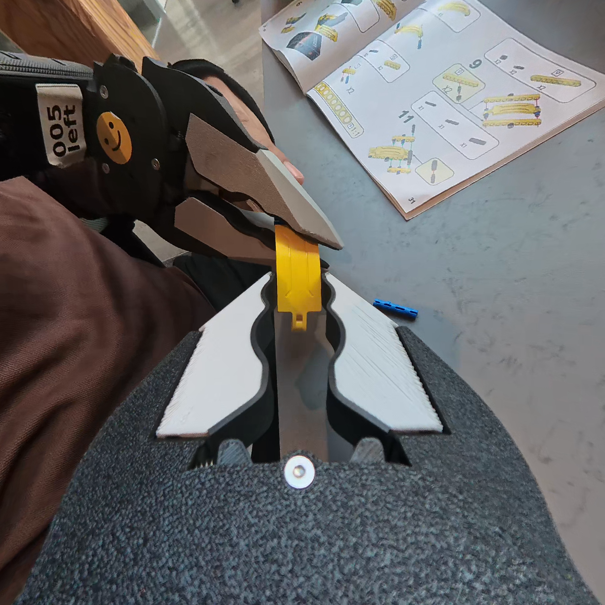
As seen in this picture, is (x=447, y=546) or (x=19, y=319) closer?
(x=447, y=546)

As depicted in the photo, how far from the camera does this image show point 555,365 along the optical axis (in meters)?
0.12

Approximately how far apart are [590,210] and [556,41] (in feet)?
0.42

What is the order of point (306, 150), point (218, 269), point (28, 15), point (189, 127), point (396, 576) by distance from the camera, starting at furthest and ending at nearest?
point (28, 15), point (218, 269), point (306, 150), point (189, 127), point (396, 576)

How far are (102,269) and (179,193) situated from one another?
123 mm

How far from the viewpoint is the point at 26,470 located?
0.15m

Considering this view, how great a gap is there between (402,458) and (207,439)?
0.04 meters

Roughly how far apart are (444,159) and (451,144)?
0.01 meters

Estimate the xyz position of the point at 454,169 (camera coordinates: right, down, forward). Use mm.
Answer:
(94, -83, 164)

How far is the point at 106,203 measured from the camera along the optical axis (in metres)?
0.29

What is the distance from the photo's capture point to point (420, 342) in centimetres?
9.0

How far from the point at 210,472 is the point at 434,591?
4.0cm

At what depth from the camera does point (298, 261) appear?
0.14m

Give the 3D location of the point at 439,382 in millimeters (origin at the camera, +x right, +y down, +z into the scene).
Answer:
(39, 23, 76)

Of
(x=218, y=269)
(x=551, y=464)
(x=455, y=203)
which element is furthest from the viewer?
(x=218, y=269)

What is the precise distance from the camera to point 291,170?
15.9 cm

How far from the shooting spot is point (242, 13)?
2.14m

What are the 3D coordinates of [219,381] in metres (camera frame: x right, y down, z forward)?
(-0.024, 0.022, 0.075)

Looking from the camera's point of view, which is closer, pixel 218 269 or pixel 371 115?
pixel 371 115

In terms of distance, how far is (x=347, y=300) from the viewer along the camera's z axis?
0.11 metres

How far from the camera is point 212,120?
13.0cm

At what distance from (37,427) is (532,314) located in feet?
0.93
